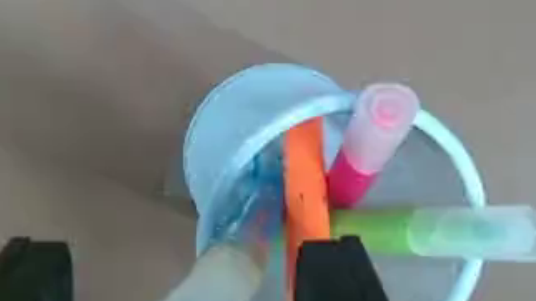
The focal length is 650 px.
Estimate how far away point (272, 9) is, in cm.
27.1
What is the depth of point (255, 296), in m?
0.19
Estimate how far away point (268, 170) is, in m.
0.20
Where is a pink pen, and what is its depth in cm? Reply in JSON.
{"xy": [387, 107], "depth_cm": 16.3}
